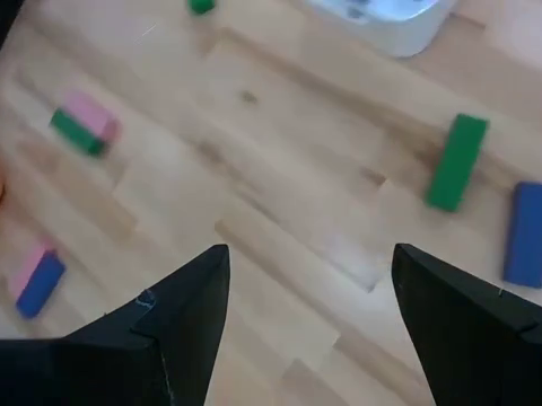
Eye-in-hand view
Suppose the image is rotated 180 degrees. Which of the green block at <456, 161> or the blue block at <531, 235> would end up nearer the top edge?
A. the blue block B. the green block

A

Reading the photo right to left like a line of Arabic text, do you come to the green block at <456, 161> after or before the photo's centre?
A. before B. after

A

